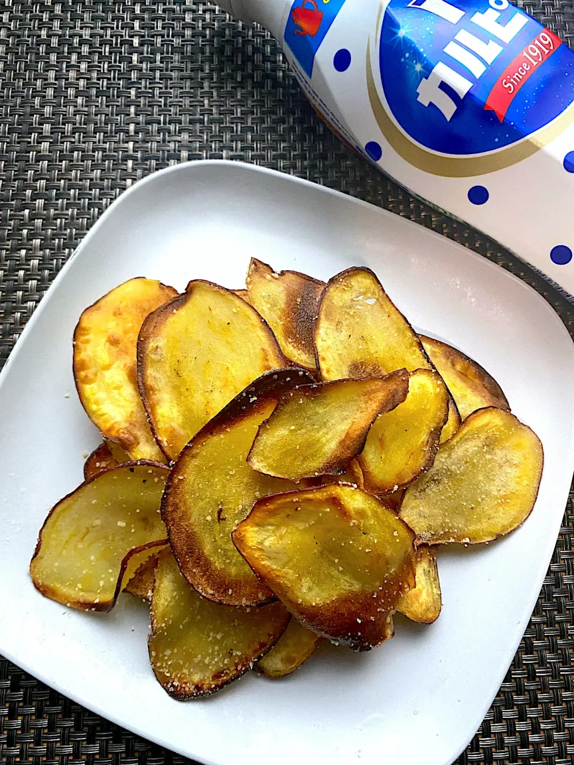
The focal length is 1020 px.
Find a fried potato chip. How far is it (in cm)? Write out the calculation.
Location: (223, 493)
Edge pixels: (201, 592), (262, 376)
Apparent span = sqrt((262 - 201)^2 + (592 - 376)^2) = 224 px
Actual span: about 7.2 cm
Depth = focal length * actual span / apparent span = 1020 * 7.2 / 224 = 32.8 cm
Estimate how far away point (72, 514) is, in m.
0.34
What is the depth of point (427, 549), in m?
0.34
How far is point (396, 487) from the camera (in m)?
0.34
